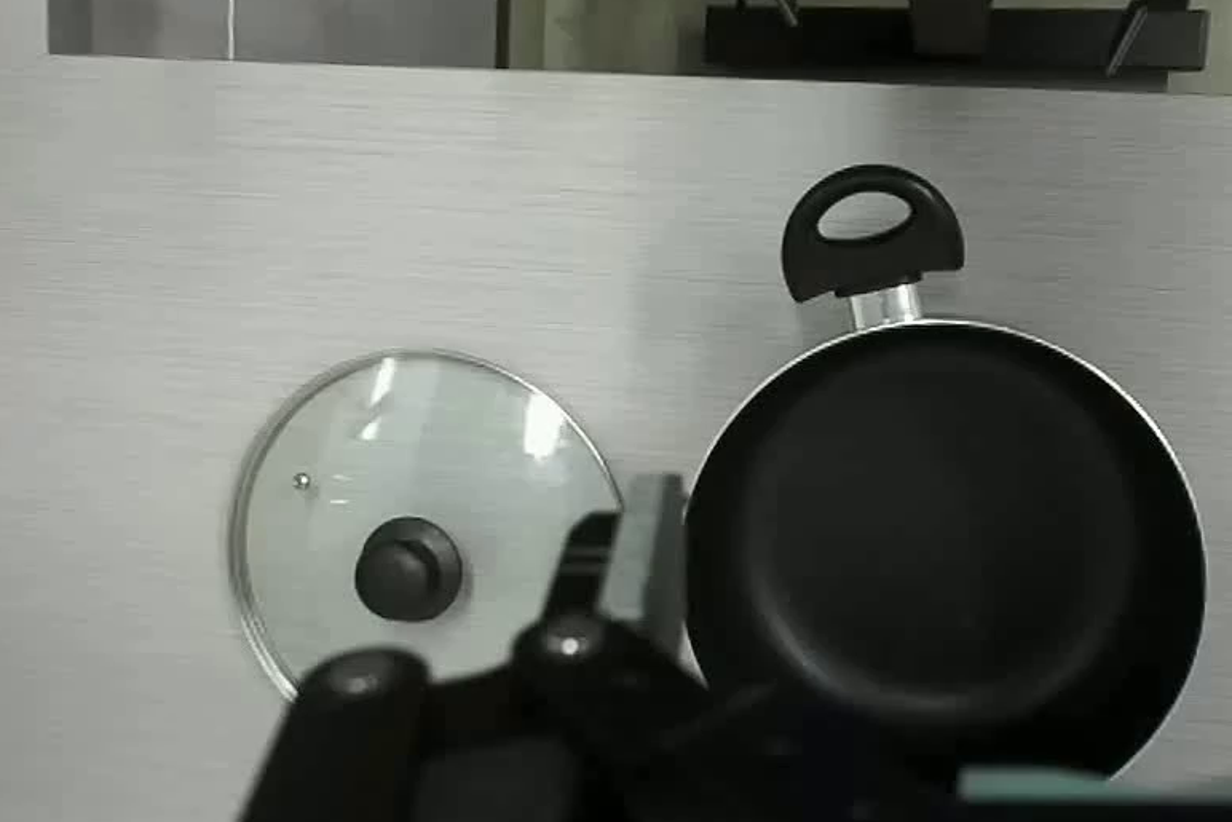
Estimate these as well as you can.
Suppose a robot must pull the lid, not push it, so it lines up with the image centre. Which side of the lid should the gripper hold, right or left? Right
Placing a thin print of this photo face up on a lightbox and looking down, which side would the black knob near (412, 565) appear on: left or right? Left
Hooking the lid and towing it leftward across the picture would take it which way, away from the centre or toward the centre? Away from the centre
